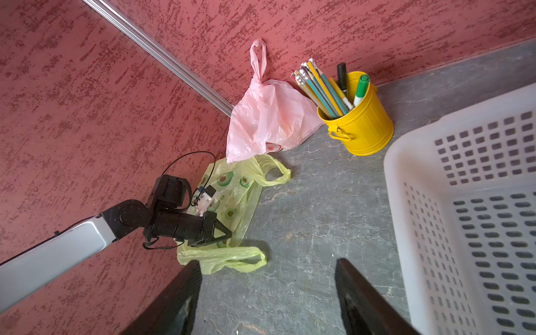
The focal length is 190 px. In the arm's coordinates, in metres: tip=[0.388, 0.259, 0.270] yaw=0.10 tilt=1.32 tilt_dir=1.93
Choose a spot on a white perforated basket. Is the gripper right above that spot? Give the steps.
White perforated basket: at (406, 151)
Where the gripper would land: (416, 319)
Error right in the image ~ 0.083 m, after correcting for the viewing angle (in raw pixels, the point is left of the landing spot)
Error up in the image ~ 0.136 m
Image right, in the arm's axes = (cos(yaw), sin(yaw)) = (cos(0.10), sin(0.10)) = (0.995, 0.100)
Image up, in the arm's axes = (-sin(yaw), cos(yaw)) = (-0.100, 0.995)
Move = error right * image right + error up * image up = 0.083 * (0.995, 0.100) + 0.136 * (-0.100, 0.995) = (0.069, 0.144) m
New position = tip + move = (0.388, 0.259) + (0.069, 0.144) = (0.457, 0.403) m
Distance to move = sqrt(0.069**2 + 0.144**2) = 0.160 m
Lined up (within 0.02 m)? 0.160 >= 0.02, so no
